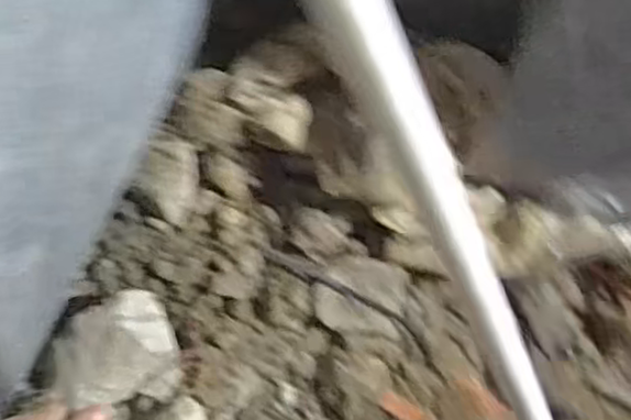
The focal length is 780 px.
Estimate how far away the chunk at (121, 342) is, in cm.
76.6
